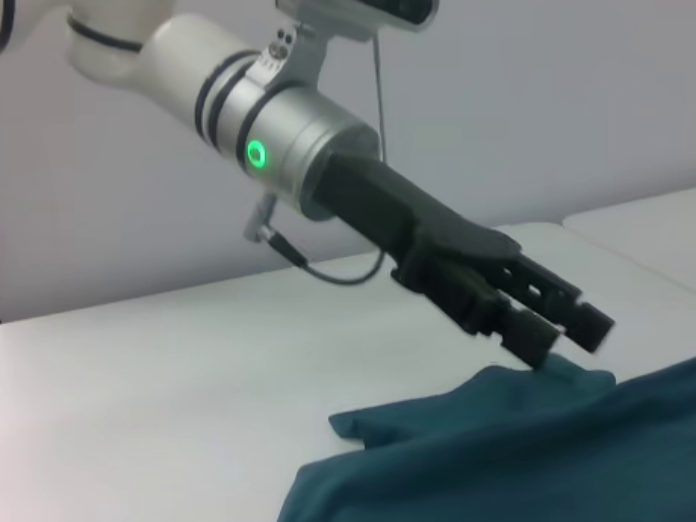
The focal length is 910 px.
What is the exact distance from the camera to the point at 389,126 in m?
0.937

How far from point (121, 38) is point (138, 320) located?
0.371 m

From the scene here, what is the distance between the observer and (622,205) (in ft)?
3.299

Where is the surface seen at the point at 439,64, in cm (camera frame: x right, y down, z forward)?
(9.2, -19.8, 93.1)

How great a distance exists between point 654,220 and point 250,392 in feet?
1.625

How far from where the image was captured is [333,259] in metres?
0.941

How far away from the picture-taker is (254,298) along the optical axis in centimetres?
85.9

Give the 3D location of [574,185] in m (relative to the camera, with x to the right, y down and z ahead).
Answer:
(0.250, -0.083, 1.011)

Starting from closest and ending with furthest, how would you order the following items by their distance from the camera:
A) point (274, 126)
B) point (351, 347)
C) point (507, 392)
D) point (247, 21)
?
point (274, 126) → point (507, 392) → point (351, 347) → point (247, 21)

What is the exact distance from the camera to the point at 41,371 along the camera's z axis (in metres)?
0.752

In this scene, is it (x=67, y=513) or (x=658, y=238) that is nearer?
(x=67, y=513)

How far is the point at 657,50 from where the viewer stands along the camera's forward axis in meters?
0.985

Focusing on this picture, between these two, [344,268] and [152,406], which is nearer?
[152,406]

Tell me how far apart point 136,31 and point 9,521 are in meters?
0.299

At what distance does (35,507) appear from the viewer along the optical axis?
56.7 cm

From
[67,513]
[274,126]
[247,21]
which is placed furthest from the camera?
[247,21]

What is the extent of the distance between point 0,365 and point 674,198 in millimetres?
706

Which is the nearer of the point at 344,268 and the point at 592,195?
the point at 344,268

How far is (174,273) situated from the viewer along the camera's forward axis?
3.038 feet

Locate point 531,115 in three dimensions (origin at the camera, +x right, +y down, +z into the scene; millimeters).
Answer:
(195, -154, 973)

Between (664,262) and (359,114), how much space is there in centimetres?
32.8

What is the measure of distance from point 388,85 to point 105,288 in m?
0.345

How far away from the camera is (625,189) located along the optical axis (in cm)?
103.0
